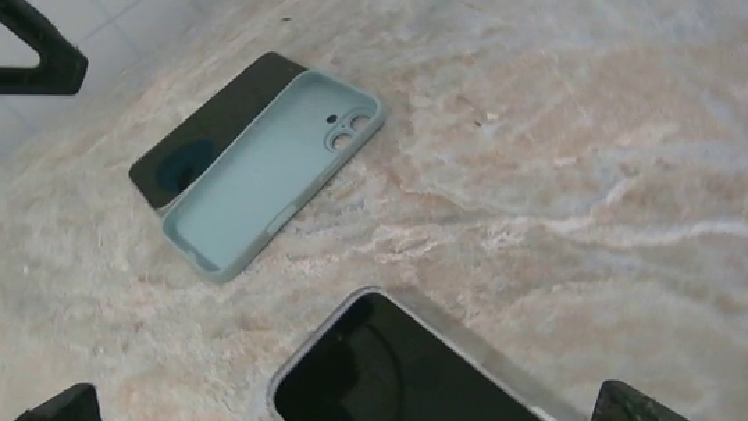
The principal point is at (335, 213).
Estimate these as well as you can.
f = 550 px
Operator: Express the phone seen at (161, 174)'s location in a fingertip-centered frame whose axes match the camera (x right, y down, z forward). Units: centimeters.
Robot: [-12.5, -6.2, 28.8]
